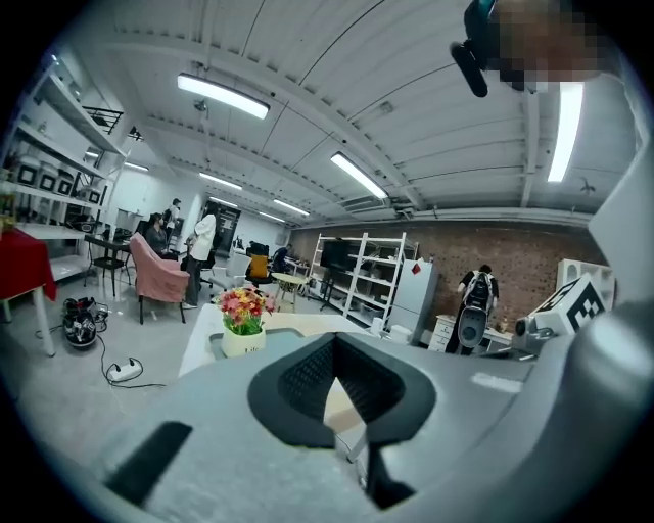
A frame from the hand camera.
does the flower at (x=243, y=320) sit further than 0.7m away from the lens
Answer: no
